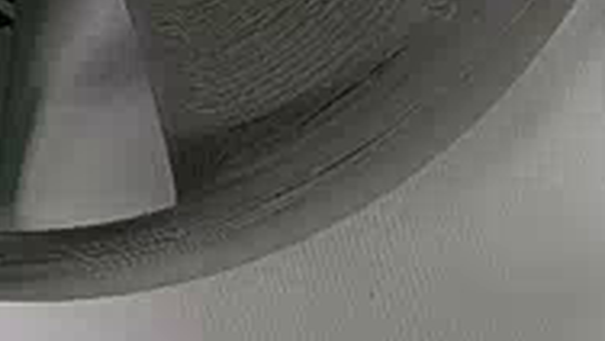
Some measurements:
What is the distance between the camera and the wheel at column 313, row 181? ~0.147 metres
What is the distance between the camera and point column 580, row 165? ~0.182 metres
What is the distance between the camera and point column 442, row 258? ~0.183 metres
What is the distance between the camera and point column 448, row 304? ~0.181 metres
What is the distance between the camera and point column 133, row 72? ~0.193 metres
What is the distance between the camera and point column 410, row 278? ~0.183 metres
